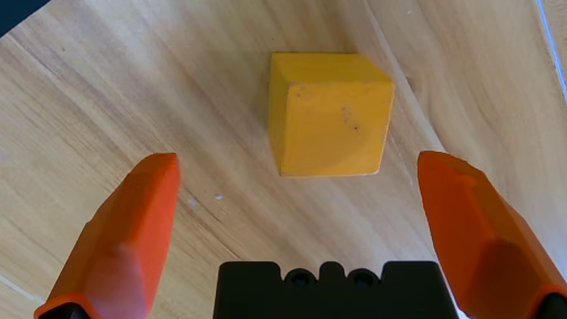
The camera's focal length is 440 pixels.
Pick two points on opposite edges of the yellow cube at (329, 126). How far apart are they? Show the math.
Real size ≈ 5.0 cm
Opposite edges: (328, 175), (332, 54)
Size in the image = √((332 − 328)² + (175 − 54)²) = 121 px
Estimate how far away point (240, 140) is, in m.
0.20
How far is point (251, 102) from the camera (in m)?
0.19
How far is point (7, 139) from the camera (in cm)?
18.2
